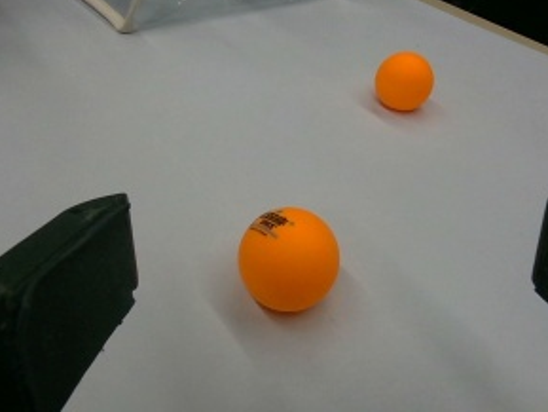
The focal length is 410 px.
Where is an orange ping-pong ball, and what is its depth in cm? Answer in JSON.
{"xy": [289, 245], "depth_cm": 14.3}
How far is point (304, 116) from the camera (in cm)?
27.1
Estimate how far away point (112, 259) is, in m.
0.08
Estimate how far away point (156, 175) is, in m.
0.21
